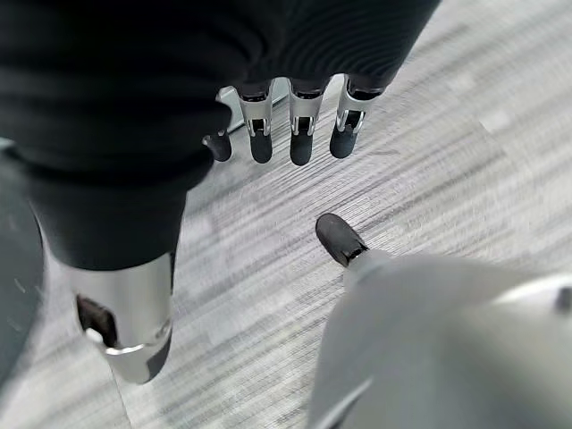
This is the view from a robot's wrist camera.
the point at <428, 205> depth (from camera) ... 21.7in
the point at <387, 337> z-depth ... 6.6in
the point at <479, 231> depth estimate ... 21.0in
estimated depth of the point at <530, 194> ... 20.9in
